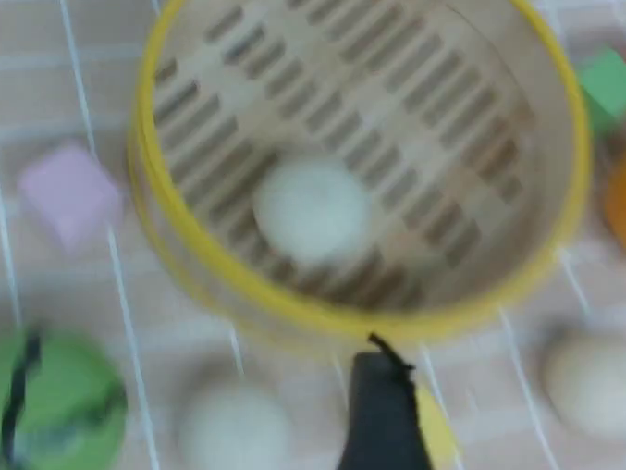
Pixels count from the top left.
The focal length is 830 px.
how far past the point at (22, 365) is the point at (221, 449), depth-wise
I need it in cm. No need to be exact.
~6 cm
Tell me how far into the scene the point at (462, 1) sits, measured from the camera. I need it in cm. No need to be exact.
~43 cm
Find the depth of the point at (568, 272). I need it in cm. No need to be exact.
~47 cm
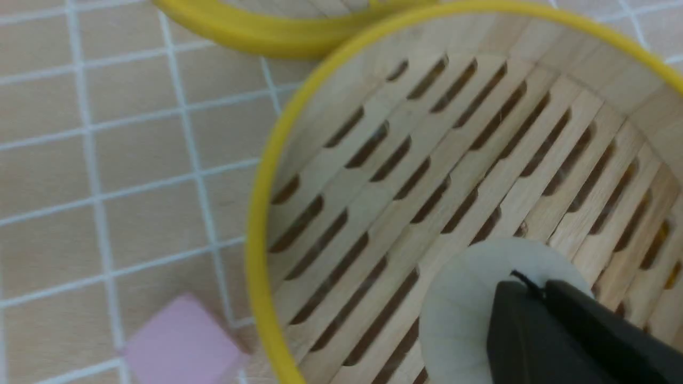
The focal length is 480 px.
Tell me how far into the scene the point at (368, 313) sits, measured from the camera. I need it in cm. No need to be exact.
~21 cm
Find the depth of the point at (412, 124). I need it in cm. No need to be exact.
~24 cm
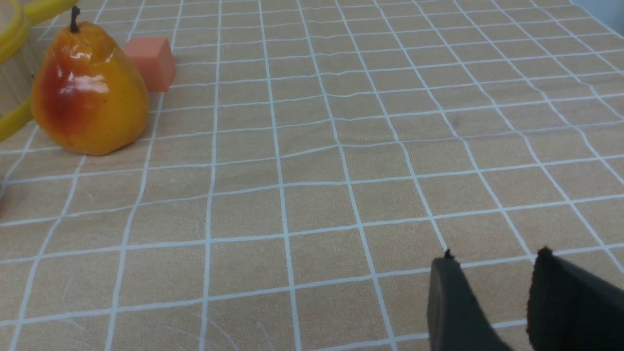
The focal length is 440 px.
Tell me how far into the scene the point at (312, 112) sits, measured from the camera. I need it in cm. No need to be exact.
~37 cm
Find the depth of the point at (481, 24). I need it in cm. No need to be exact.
~49 cm
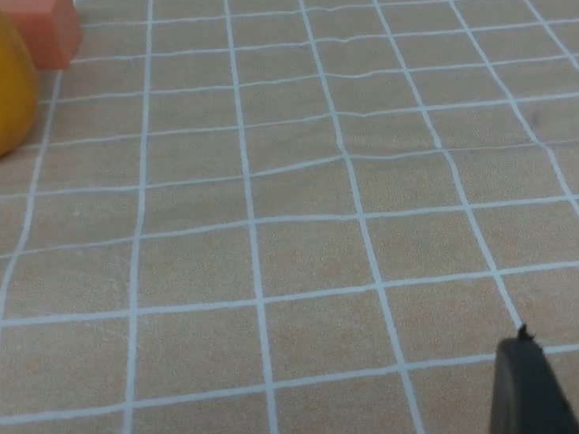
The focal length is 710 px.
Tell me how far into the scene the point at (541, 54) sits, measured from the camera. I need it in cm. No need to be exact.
~40 cm
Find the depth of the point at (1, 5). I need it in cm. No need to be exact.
~38 cm
